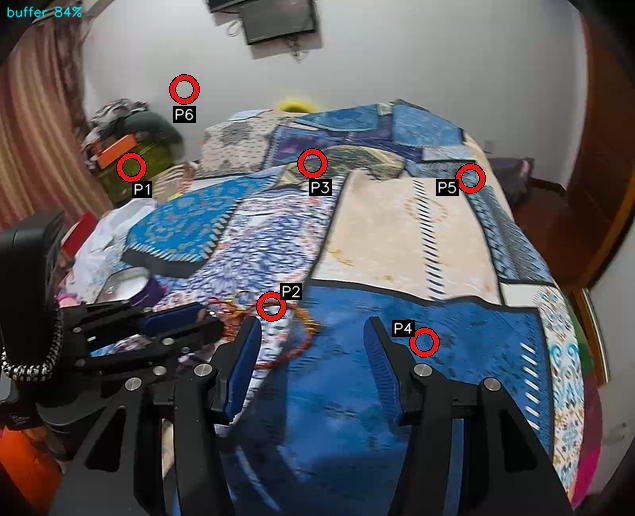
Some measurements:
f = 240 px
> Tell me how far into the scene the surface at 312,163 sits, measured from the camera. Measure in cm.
45.3 cm
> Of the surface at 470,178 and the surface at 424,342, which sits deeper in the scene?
The surface at 470,178
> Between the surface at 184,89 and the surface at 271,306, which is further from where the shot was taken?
The surface at 184,89
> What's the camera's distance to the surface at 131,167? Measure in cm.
119.4 cm
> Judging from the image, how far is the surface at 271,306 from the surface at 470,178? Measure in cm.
47.8 cm
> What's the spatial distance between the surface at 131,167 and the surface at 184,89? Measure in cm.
62.7 cm
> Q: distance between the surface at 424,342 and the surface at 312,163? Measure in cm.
40.4 cm
